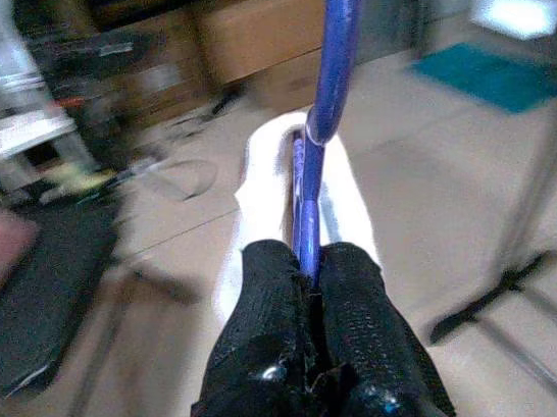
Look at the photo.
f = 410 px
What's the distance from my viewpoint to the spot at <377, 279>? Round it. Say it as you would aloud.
Eight centimetres
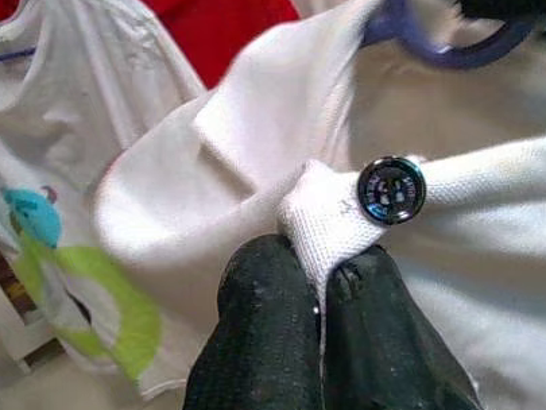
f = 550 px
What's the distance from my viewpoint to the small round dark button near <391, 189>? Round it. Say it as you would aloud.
Eight centimetres
